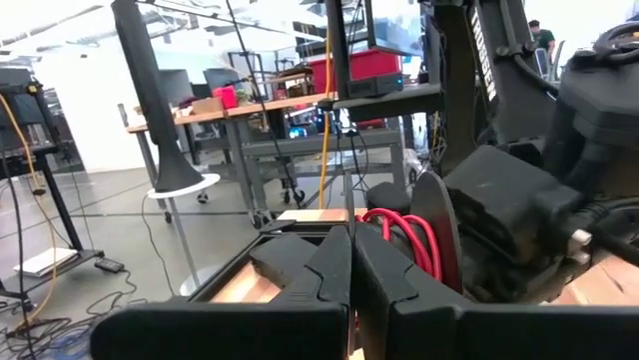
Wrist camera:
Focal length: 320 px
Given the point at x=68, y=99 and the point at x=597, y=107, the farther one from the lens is the point at x=68, y=99.
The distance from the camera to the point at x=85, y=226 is 3220mm.
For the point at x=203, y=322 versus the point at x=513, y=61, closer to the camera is the point at x=203, y=322.
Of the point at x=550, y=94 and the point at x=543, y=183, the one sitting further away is the point at x=550, y=94.
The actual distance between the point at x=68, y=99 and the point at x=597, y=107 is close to 6217mm.
